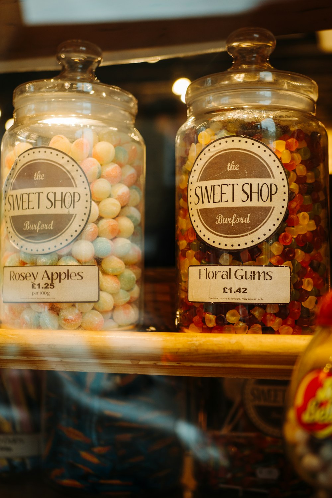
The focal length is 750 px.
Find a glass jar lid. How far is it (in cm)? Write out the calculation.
Pixel: (252, 78)
Edges: (193, 81), (314, 81)
Size in the image = 314 - 193 = 121 px
Real size ≈ 12.2 cm
Distance = focal length · real size / size in the image = 750 · 12.2 / 121 = 75.6 cm
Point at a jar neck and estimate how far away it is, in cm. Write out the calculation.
Pixel: (251, 101)
Edges: (188, 103), (313, 101)
Size in the image = √((313 - 188)² + (103 - 101)²) = 125 px
Real size ≈ 12.4 cm
Distance = focal length · real size / size in the image = 750 · 12.4 / 125 = 74.4 cm
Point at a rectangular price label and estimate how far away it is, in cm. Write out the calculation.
Pixel: (239, 284)
Edges: (188, 283), (290, 285)
Size in the image = √((290 - 188)² + (285 - 283)²) = 102 px
Real size ≈ 9.4 cm
Distance = focal length · real size / size in the image = 750 · 9.4 / 102 = 69.1 cm
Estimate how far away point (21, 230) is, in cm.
74.6
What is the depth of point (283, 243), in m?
0.704
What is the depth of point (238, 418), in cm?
84.6
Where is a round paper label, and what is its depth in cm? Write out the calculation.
Pixel: (236, 192)
Edges: (229, 249), (244, 137)
Size in the image = √((244 - 229)² + (249 - 137)²) = 113 px
Real size ≈ 10.6 cm
Distance = focal length · real size / size in the image = 750 · 10.6 / 113 = 70.4 cm
